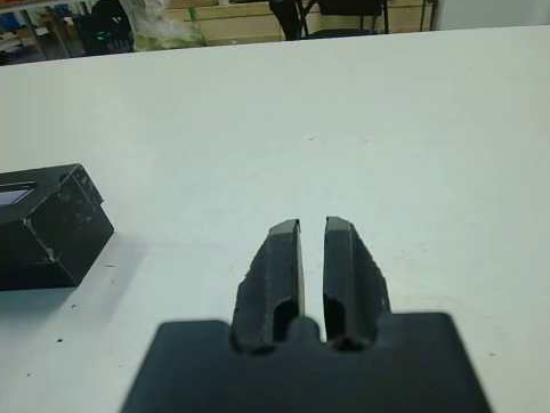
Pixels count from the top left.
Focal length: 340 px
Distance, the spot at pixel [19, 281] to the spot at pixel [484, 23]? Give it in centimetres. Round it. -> Looks like 309 cm.
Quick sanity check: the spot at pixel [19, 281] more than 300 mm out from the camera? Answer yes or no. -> no
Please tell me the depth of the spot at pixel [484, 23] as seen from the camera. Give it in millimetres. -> That's 2424 mm.
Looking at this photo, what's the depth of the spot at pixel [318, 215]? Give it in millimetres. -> 214 mm or so.
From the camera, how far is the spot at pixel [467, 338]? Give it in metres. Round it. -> Roughly 0.13 m.
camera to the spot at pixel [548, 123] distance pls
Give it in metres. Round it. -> I'd say 0.27 m.
